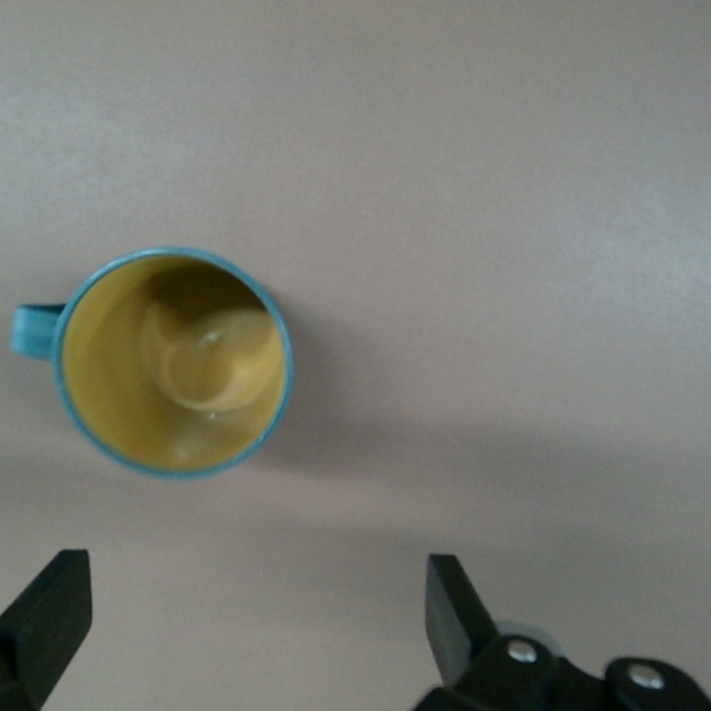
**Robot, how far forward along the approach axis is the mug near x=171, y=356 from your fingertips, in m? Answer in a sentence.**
Along the gripper's pointing direction, the mug near x=171, y=356 lies ahead of the fingertips by 0.139 metres.

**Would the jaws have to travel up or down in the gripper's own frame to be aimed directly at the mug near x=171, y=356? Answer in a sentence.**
To aim directly at the mug near x=171, y=356, the end effector must shift, in its own frame, up.

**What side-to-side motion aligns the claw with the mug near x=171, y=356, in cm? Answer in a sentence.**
The side offset from the fingertips to the mug near x=171, y=356 works out to 5.5 centimetres left.

